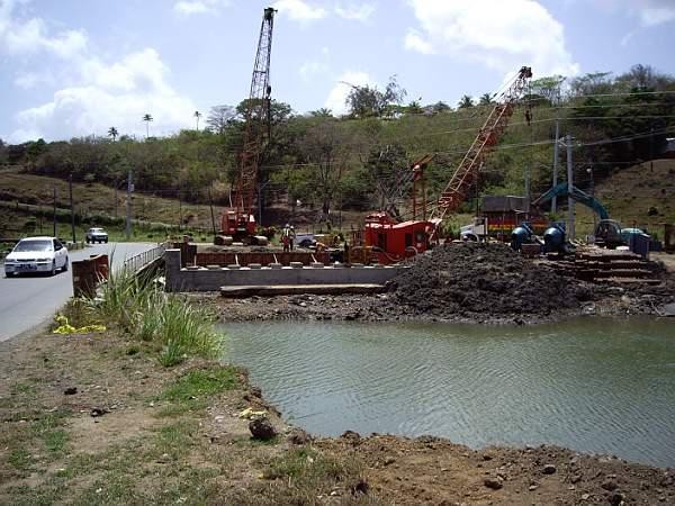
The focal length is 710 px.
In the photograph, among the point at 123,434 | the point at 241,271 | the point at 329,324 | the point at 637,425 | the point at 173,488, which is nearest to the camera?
the point at 173,488

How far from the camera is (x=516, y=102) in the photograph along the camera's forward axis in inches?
1642

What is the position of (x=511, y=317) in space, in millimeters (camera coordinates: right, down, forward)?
(6135, 2283, 25031)

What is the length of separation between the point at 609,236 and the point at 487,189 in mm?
33024

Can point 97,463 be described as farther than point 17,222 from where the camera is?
No

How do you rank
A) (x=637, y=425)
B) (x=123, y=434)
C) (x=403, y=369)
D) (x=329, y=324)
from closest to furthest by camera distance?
1. (x=123, y=434)
2. (x=637, y=425)
3. (x=403, y=369)
4. (x=329, y=324)

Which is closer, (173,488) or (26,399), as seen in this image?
(173,488)

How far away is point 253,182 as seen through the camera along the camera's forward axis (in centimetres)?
5231

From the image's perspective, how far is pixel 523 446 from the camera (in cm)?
1112

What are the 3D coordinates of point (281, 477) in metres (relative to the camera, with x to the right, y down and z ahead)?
(-0.59, 2.37, 7.49)

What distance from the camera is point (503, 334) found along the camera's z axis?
74.9ft

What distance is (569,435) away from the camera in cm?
1218

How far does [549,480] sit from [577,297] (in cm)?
1975

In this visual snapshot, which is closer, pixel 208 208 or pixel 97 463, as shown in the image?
pixel 97 463

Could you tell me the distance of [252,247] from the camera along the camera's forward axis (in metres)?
45.3

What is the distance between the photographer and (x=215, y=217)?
235 ft

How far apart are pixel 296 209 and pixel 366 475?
63.2 m

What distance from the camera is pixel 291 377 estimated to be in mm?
16266

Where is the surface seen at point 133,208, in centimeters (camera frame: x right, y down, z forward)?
(-2214, -482, 7688)

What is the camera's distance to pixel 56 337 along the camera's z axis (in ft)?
47.5

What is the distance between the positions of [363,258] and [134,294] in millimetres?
16498

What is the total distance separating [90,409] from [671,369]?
14.0 m

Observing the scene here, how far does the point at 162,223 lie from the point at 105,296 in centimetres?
5697
